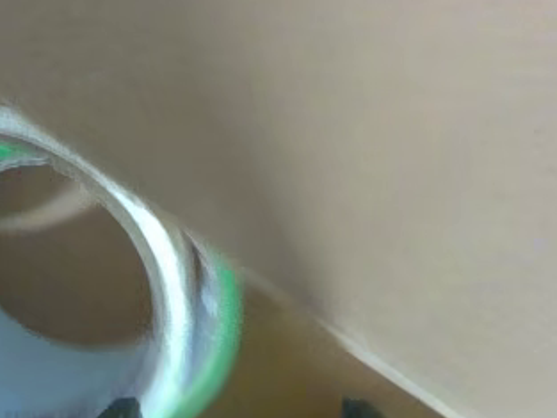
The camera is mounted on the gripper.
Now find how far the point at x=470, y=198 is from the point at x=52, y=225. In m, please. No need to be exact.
0.14 m.
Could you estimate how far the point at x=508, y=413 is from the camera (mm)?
129 mm.
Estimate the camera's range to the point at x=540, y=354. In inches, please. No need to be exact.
5 in.
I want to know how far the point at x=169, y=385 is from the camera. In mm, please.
137 mm.
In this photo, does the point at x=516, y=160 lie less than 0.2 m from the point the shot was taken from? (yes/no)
Yes.
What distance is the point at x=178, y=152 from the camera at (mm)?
109 mm.
